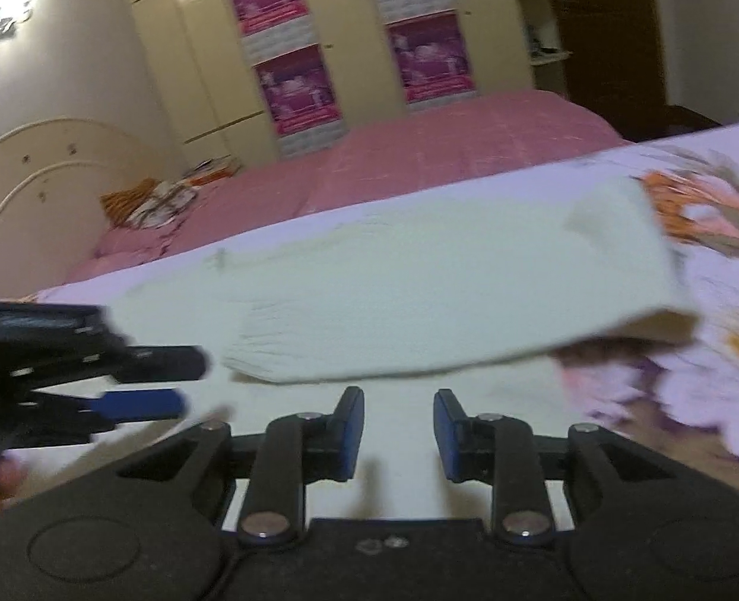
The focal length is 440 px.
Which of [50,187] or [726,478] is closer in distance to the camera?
[726,478]

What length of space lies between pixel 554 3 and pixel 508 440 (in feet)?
9.504

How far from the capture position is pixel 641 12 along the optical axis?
2009 millimetres

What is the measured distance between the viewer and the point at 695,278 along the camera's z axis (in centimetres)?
21.7

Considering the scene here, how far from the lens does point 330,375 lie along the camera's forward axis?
0.235 metres

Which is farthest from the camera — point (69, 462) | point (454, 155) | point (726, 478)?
point (454, 155)

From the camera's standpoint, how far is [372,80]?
2.090 m

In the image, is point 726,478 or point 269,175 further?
point 269,175

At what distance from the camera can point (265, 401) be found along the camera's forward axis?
22.9 cm

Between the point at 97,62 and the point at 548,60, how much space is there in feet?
7.804

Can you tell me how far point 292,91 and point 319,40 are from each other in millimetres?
308

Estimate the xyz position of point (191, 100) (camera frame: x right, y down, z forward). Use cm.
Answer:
(-99.7, -109.0, 213.7)

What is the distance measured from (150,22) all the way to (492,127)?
1942mm

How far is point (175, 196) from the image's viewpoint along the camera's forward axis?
1702 millimetres

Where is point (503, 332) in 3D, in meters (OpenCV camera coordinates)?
(0.071, 0.017, 0.229)

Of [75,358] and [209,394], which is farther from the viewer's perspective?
[209,394]

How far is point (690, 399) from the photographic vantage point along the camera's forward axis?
0.538ft

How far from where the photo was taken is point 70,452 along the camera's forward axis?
25.6 cm

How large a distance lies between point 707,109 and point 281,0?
2616mm

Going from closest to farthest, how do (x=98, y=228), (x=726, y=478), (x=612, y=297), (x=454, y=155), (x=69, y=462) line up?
1. (x=726, y=478)
2. (x=612, y=297)
3. (x=69, y=462)
4. (x=454, y=155)
5. (x=98, y=228)

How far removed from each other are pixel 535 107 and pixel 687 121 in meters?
1.779

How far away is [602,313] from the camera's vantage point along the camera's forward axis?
0.202 meters

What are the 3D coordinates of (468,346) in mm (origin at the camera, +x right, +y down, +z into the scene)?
(53, 25, 232)
